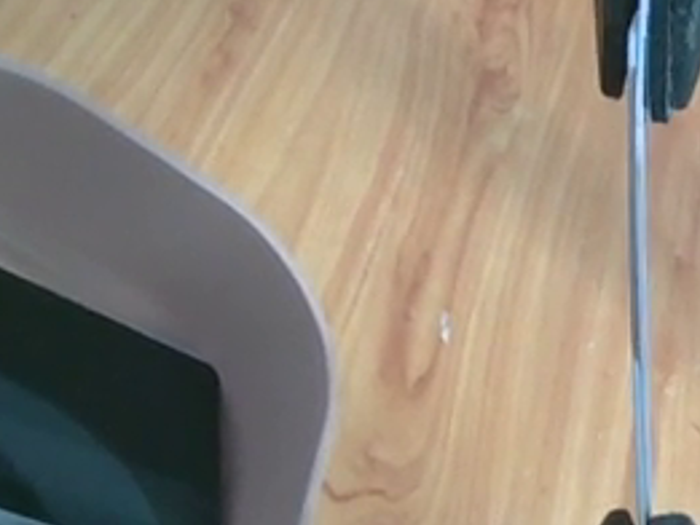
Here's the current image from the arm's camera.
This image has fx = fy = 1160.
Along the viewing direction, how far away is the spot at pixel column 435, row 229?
13.8 inches.
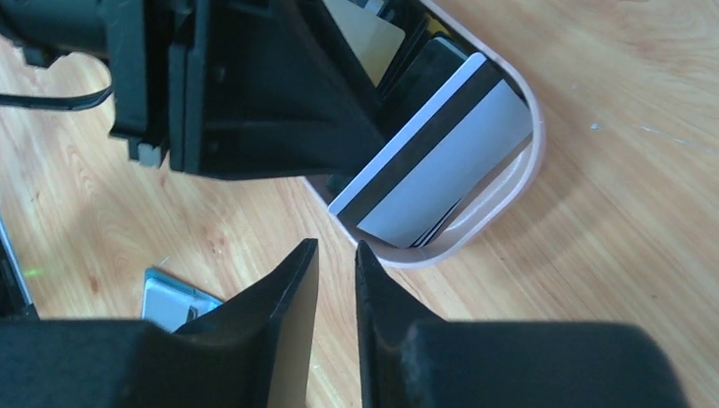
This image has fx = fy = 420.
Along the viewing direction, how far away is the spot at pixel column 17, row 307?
17.7 inches.
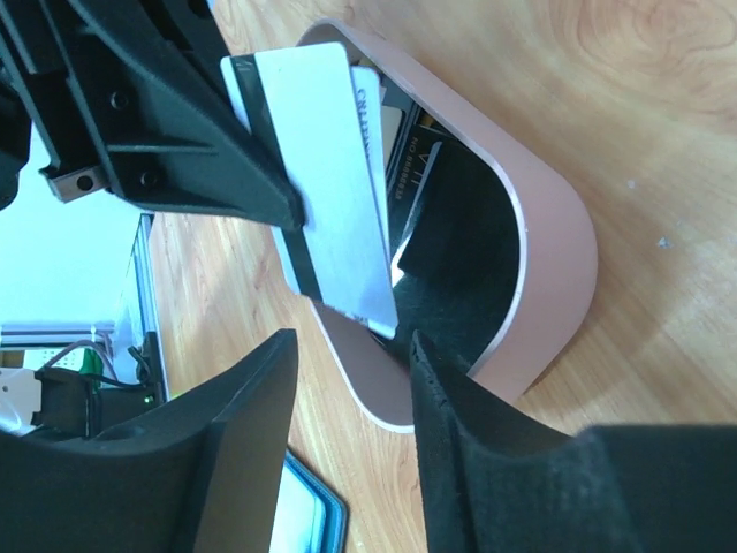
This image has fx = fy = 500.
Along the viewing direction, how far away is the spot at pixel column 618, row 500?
1.2 inches.
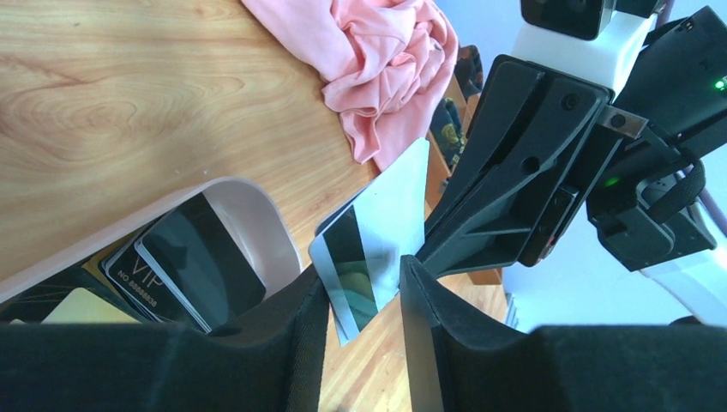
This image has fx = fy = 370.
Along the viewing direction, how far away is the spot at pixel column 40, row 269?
5.7 inches.
